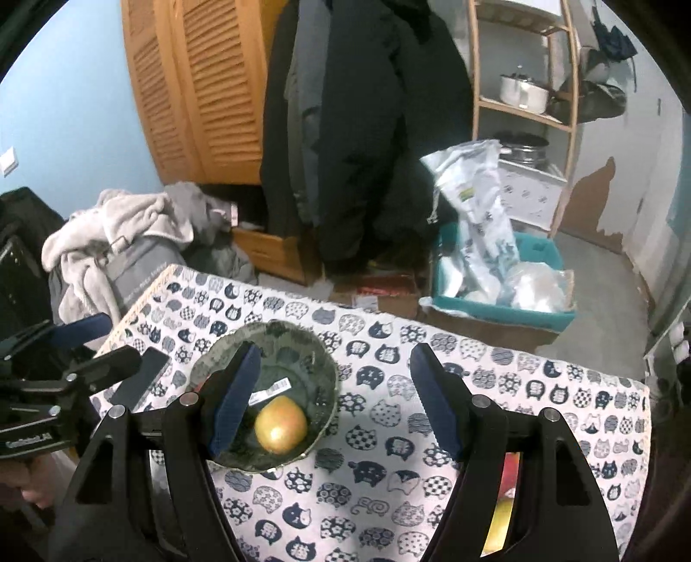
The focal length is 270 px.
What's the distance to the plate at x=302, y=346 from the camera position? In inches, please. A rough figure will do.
I'd say 17 inches.
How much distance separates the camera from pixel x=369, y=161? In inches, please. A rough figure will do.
I'd estimate 20 inches.
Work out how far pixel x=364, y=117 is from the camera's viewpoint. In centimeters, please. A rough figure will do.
That's 45 centimeters.
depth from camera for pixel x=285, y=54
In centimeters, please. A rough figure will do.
45 centimeters.
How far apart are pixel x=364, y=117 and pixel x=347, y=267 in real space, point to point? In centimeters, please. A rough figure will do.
55 centimeters
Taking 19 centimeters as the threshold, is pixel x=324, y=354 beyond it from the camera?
Yep.
